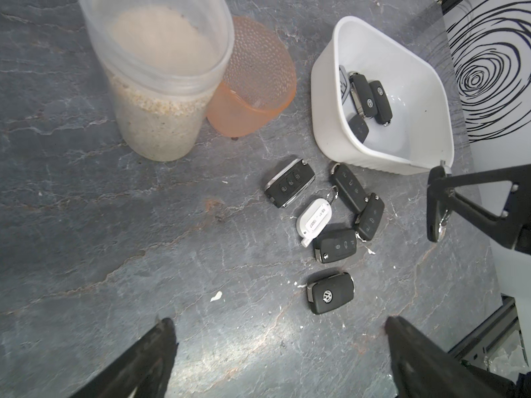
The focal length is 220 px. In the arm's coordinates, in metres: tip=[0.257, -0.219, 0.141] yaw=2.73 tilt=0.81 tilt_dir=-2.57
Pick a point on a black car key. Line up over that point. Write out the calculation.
Black car key: at (330, 292)
Where the gripper would land: (208, 283)
Gap right in the picture ≈ 0.133 m
Gap up in the picture ≈ -0.017 m
Picture right, in the arm's axes = (cos(yaw), sin(yaw)) = (cos(2.73), sin(2.73)) = (-0.916, 0.400)
Picture up, in the arm's axes = (-sin(yaw), cos(yaw)) = (-0.400, -0.916)
Move = gap right * picture right + gap up * picture up = 0.133 * (-0.916, 0.400) + (-0.017) * (-0.400, -0.916) = (-0.115, 0.069) m
New position = tip + move = (0.257, -0.219) + (-0.115, 0.069) = (0.142, -0.150) m
Length of the move = sqrt((-0.115)^2 + 0.069^2) = 0.134 m
Lined up already (within 0.02 m)? 0.134 >= 0.02, so no
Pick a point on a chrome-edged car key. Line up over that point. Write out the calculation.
Chrome-edged car key: at (368, 220)
Where the gripper would land: (208, 283)
Gap right in the picture ≈ 0.205 m
Gap up in the picture ≈ 0.063 m
Picture right, in the arm's axes = (cos(yaw), sin(yaw)) = (cos(2.73), sin(2.73)) = (-0.916, 0.400)
Picture up, in the arm's axes = (-sin(yaw), cos(yaw)) = (-0.400, -0.916)
Move = gap right * picture right + gap up * picture up = 0.205 * (-0.916, 0.400) + 0.063 * (-0.400, -0.916) = (-0.213, 0.024) m
New position = tip + move = (0.257, -0.219) + (-0.213, 0.024) = (0.044, -0.195) m
Length of the move = sqrt((-0.213)^2 + 0.024^2) = 0.214 m
Lined up already (within 0.02 m)? 0.214 >= 0.02, so no
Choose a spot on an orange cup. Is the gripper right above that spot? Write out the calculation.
Orange cup: at (257, 68)
Where the gripper would land: (208, 283)
Gap right in the picture ≈ 0.025 m
Gap up in the picture ≈ 0.188 m
Picture right, in the arm's axes = (cos(yaw), sin(yaw)) = (cos(2.73), sin(2.73)) = (-0.916, 0.400)
Picture up, in the arm's axes = (-sin(yaw), cos(yaw)) = (-0.400, -0.916)
Move = gap right * picture right + gap up * picture up = 0.025 * (-0.916, 0.400) + 0.188 * (-0.400, -0.916) = (-0.098, -0.162) m
New position = tip + move = (0.257, -0.219) + (-0.098, -0.162) = (0.159, -0.381) m
Length of the move = sqrt((-0.098)^2 + (-0.162)^2) = 0.189 m
Lined up (within 0.02 m)? 0.189 >= 0.02, so no
